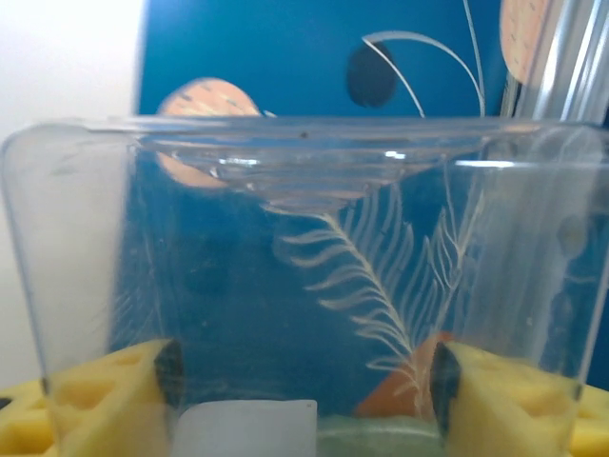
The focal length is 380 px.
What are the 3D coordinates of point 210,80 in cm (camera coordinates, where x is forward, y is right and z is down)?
(16.5, -4.1, -6.6)

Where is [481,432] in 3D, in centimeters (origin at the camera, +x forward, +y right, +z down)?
(7.2, 3.5, 3.9)

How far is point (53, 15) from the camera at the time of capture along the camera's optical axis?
13.4cm

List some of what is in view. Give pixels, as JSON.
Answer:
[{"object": "clear plastic bottle", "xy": [304, 248]}]

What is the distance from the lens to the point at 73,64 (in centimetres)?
14.0

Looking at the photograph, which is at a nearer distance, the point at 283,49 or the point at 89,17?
the point at 89,17

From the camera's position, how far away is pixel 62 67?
0.138m

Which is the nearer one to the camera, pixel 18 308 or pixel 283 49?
pixel 18 308

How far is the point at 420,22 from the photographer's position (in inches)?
8.37

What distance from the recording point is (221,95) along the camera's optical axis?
169 mm

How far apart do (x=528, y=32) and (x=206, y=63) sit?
23.2 cm

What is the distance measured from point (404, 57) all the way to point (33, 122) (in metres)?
0.185

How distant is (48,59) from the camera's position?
0.446ft

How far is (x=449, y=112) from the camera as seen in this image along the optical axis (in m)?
0.239

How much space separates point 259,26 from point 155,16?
0.045 m

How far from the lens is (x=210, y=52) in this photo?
16.2cm

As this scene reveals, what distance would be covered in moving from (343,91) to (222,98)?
0.220ft
